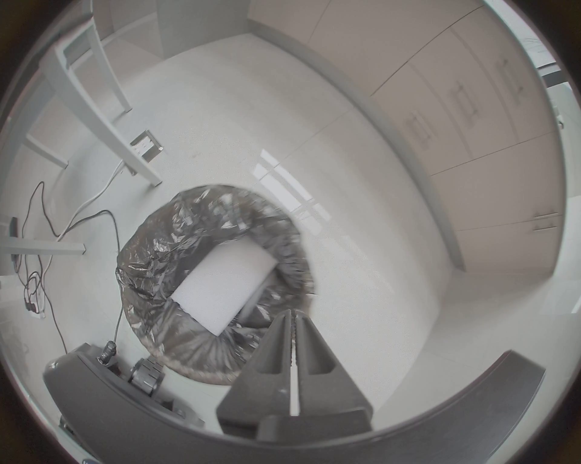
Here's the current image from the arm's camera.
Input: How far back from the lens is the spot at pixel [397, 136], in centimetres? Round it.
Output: 57
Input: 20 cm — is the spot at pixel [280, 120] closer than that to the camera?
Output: nope
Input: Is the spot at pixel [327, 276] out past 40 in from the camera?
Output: nope
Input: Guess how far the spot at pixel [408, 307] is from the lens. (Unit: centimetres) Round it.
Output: 59
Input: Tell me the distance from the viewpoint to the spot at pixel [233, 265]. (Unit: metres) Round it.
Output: 0.24
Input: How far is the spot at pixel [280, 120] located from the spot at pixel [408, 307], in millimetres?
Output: 961
